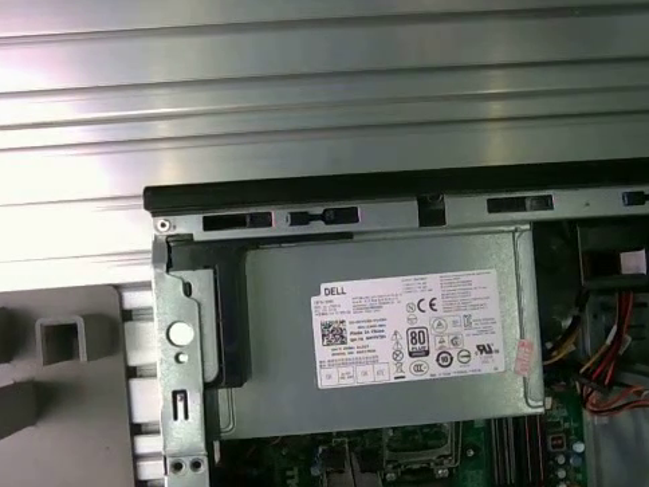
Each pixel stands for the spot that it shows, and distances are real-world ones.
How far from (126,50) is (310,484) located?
326 millimetres

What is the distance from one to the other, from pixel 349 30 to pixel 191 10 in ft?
0.373

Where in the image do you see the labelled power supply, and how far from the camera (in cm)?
(385,336), 21.5 cm

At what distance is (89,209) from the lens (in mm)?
368

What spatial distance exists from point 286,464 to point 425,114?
26.2 cm

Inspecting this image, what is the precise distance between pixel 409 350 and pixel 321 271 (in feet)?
0.159

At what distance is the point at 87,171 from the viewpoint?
1.217 feet

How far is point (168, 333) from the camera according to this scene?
197 mm

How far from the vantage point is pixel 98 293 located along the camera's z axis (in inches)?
14.16

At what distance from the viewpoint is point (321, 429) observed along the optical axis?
0.210m

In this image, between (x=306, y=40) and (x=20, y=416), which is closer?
(x=20, y=416)

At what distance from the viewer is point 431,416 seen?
0.699 ft

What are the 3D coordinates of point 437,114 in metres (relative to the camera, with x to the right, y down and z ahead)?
(0.081, -0.092, 0.390)

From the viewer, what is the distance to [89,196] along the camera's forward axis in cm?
36.9

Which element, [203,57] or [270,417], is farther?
[203,57]

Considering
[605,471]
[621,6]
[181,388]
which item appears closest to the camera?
[181,388]

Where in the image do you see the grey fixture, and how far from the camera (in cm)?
[18,411], 32.6 cm

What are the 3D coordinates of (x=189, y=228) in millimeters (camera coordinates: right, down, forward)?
(-52, -5, 204)

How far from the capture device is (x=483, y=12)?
0.398 metres
